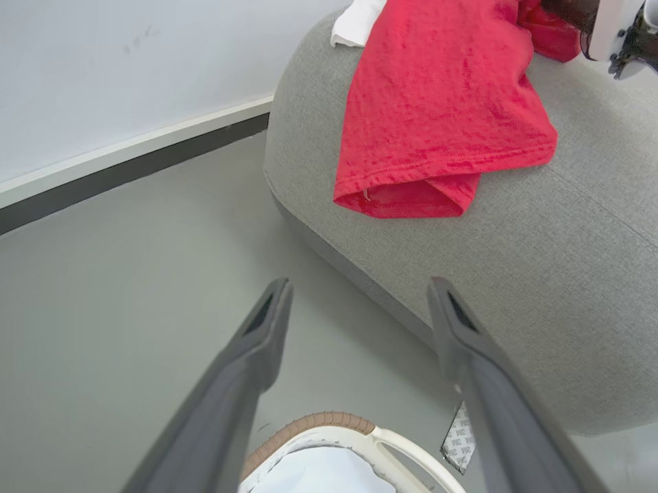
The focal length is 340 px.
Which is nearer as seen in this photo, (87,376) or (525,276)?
(525,276)

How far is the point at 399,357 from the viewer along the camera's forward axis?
0.482m

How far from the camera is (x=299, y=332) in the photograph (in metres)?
0.470

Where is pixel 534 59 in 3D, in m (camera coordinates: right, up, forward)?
(0.213, 0.194, 0.334)

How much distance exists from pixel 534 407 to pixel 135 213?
1.915 feet

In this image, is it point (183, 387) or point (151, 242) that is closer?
point (183, 387)

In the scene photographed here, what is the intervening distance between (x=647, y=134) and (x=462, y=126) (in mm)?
197

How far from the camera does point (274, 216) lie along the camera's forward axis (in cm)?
59.7

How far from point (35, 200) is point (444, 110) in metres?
0.522

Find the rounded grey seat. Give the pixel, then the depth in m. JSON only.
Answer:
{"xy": [632, 273], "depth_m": 0.251}

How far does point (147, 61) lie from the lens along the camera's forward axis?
1.540ft

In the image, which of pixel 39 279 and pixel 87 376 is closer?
pixel 87 376

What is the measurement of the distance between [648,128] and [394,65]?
10.20 inches

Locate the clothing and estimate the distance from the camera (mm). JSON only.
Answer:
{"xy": [440, 116], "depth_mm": 277}

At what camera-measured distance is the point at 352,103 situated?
316mm

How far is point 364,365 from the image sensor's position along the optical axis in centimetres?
46.3

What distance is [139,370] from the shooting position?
0.390 meters

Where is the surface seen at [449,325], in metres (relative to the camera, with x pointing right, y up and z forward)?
(0.031, -0.020, 0.082)

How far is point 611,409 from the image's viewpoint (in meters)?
0.302
